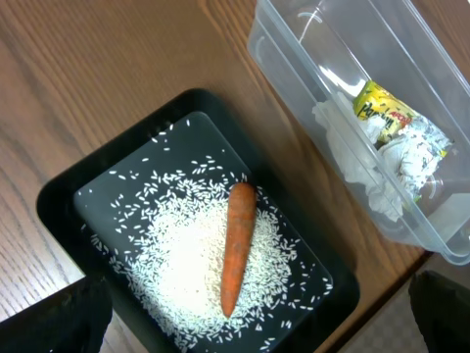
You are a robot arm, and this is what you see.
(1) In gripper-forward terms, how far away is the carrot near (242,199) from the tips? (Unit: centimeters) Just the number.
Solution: 19.9
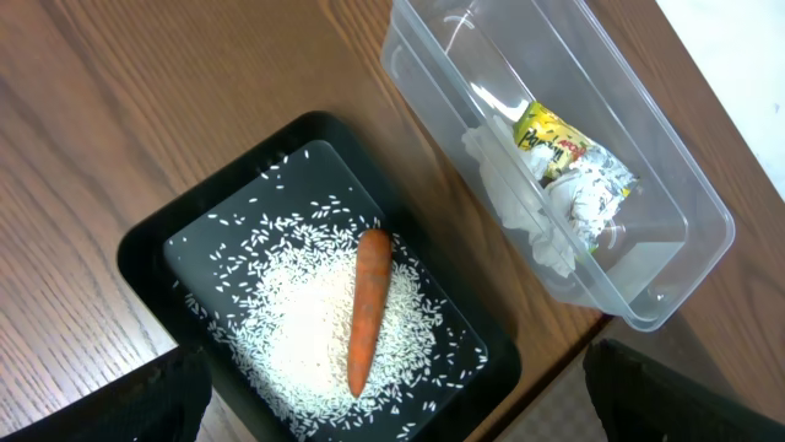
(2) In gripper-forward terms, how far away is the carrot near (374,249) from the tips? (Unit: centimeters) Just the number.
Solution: 20.1
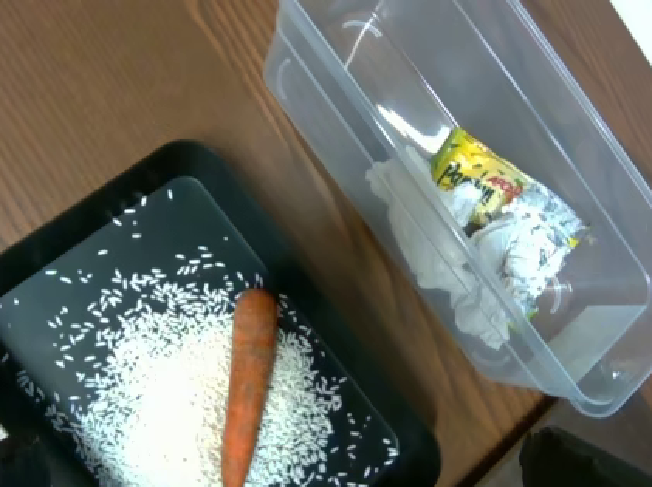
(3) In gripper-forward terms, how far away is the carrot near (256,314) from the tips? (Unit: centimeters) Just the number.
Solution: 20.0
